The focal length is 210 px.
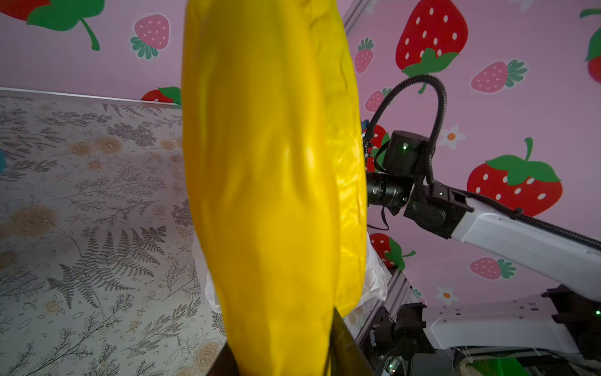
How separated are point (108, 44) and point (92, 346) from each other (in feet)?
1.64

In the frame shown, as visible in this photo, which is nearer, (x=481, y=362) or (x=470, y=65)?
(x=470, y=65)

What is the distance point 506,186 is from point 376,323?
475 mm

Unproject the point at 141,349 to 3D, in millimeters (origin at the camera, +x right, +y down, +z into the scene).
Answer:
(-212, 201, 297)

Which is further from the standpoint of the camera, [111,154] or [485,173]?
[485,173]

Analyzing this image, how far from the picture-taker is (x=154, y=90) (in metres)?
0.54

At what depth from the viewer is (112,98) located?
494mm

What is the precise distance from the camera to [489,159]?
1.815ft

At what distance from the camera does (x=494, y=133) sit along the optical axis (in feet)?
1.76

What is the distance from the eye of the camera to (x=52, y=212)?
31.8cm

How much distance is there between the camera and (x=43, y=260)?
28.7 centimetres

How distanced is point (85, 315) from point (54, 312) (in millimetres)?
32

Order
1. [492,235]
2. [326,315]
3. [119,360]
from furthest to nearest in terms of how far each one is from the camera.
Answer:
1. [492,235]
2. [119,360]
3. [326,315]

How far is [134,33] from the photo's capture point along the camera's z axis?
1.405ft

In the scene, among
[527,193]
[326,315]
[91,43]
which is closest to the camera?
[326,315]

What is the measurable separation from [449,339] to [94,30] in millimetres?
859

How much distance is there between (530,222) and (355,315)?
0.39 metres

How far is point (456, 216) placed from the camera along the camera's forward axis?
0.33 m

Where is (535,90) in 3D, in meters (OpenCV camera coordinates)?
(0.556, -0.228, 0.480)

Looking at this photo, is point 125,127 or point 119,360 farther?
point 125,127

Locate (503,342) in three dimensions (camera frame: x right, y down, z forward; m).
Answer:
(0.357, 0.228, 0.352)

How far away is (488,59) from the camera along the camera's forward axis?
1.697 feet

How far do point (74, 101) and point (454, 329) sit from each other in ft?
2.79
